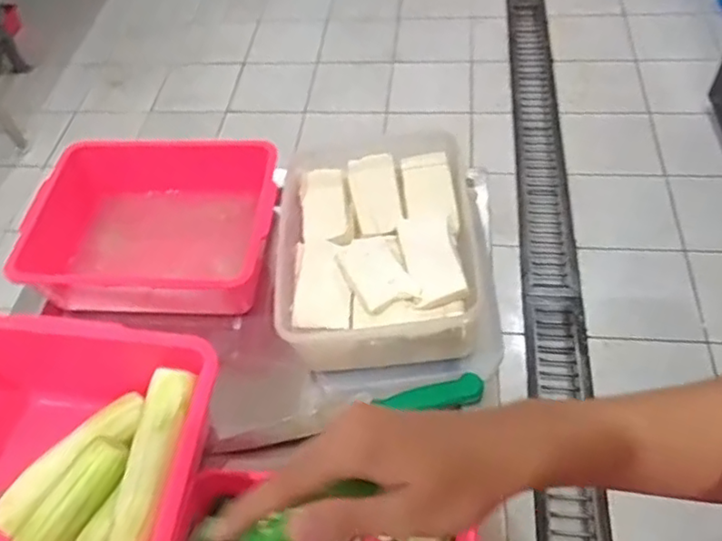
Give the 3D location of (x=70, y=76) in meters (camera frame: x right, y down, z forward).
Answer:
(-1.105, -0.737, 2.398)

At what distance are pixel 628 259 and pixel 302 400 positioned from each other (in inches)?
54.71

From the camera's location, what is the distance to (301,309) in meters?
0.697

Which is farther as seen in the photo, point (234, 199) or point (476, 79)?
point (476, 79)

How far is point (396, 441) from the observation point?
332 mm

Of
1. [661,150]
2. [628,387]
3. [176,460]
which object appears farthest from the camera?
[661,150]

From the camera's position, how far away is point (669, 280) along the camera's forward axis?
1.750 m

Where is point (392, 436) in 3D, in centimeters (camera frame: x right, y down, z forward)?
(1.7, 8.8, 33.3)

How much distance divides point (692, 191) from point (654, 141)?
22.7cm

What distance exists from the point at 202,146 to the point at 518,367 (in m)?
1.045

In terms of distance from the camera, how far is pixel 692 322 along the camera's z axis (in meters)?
1.676

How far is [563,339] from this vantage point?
1.685 meters

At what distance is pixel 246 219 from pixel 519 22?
6.624 feet

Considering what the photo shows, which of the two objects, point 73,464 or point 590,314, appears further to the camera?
point 590,314

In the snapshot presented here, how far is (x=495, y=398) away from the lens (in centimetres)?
68.3

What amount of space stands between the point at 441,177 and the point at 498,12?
6.661 ft

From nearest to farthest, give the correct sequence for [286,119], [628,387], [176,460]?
[176,460] → [628,387] → [286,119]

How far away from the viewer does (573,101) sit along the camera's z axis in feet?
7.418

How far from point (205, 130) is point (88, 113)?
47.4 centimetres

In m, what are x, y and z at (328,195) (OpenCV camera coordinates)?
(-0.041, -0.093, 0.784)

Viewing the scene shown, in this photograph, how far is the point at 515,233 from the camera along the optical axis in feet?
6.202

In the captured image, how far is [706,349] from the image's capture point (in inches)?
64.12

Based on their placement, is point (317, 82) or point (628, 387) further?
point (317, 82)
